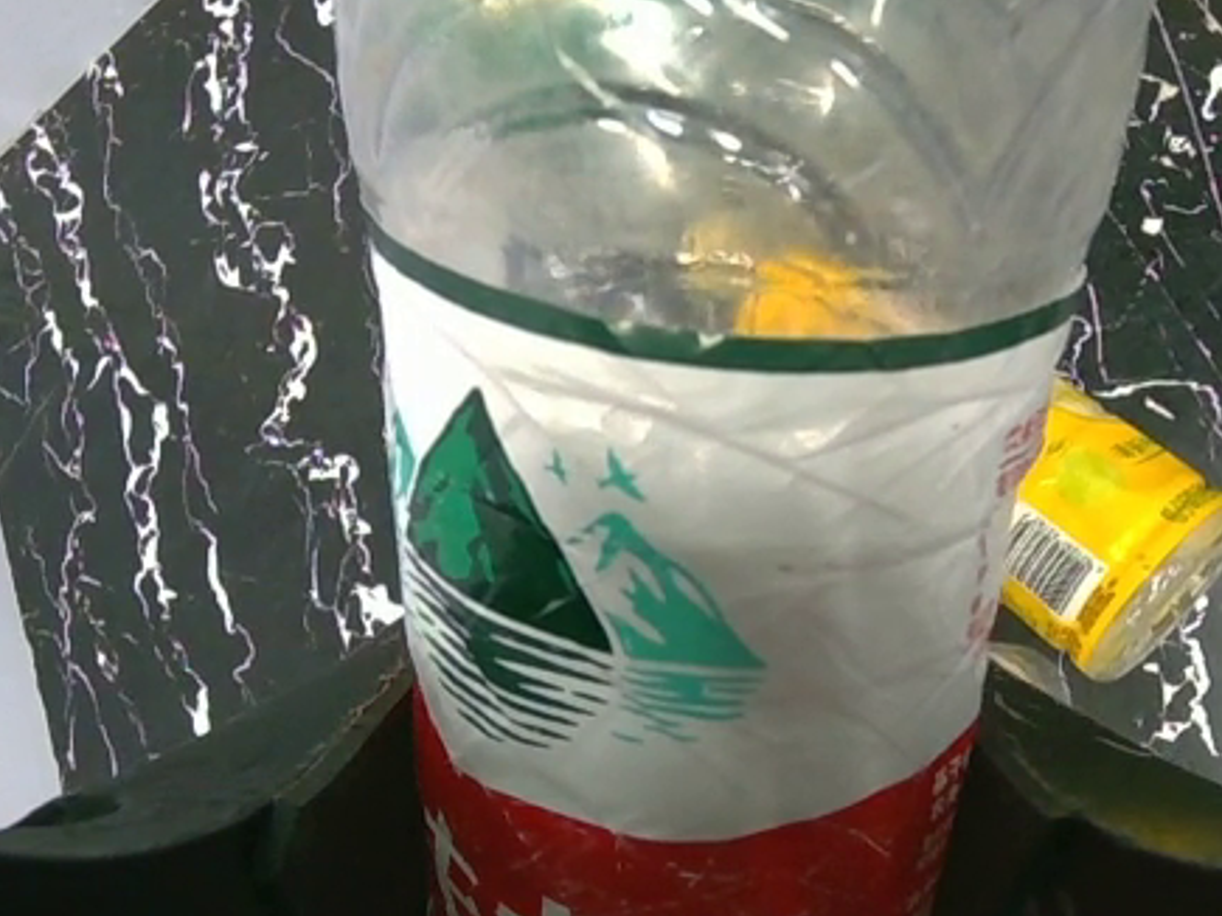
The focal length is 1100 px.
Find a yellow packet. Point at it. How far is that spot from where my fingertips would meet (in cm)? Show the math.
Where the fingertips would meet: pixel (678, 599), depth ≈ 14.9 cm
Yellow packet: pixel (1111, 540), depth ≈ 30.8 cm
Ahead = object depth - fingertip depth = 30.8 - 14.9 = 15.9 cm
Right of the fingertips ≈ 12.0 cm
Down from the fingertips ≈ 0.4 cm
Total distance = sqrt(ahead^2 + right^2 + down^2) = sqrt(15.9^2 + 12.0^2 + 0.4^2) = 19.9 cm
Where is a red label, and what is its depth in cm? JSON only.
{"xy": [689, 897], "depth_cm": 8.2}
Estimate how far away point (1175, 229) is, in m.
0.38
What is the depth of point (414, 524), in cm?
8.1
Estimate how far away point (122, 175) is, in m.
0.64
